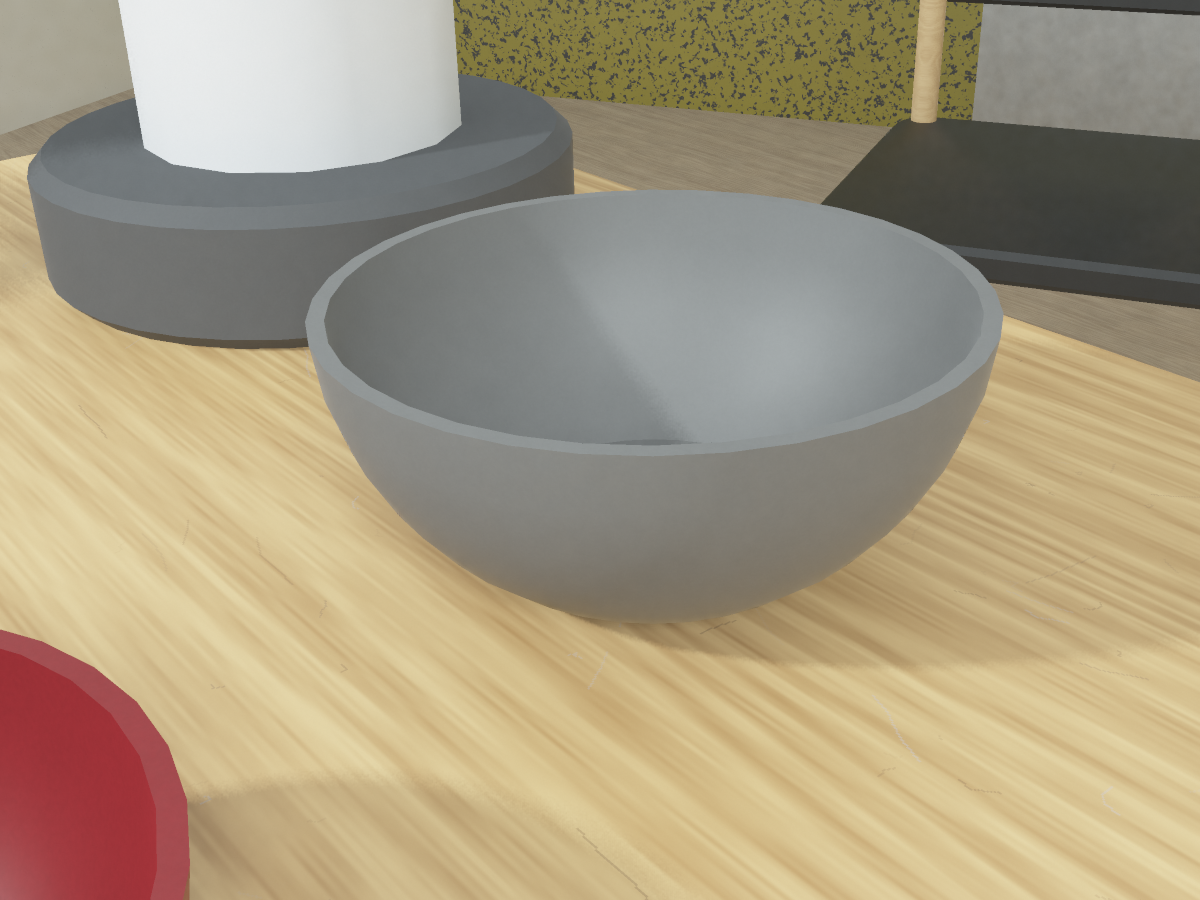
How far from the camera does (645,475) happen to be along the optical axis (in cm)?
19.0

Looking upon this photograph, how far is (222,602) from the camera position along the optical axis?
9.69 inches

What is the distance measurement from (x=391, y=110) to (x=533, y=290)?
9.3 cm

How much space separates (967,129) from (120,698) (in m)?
1.525

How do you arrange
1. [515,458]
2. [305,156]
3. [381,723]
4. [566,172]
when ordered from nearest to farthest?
[515,458] < [381,723] < [305,156] < [566,172]

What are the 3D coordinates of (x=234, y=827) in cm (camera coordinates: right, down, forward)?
(-5.0, 5.2, 19.7)

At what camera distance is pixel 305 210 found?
12.82 inches

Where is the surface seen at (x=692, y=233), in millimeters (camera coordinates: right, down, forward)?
(18, -43, 287)

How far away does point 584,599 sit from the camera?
214 millimetres

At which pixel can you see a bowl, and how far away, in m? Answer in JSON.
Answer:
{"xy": [653, 368], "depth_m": 0.289}

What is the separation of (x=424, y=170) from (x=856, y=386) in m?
0.132

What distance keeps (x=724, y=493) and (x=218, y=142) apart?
0.205 m

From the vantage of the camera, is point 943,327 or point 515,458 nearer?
point 515,458

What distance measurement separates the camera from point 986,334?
22.0 cm

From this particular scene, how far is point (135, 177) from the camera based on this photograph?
1.140ft

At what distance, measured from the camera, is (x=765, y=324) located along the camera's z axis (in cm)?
28.4

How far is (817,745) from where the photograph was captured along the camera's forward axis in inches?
8.24

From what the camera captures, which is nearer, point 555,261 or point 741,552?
point 741,552
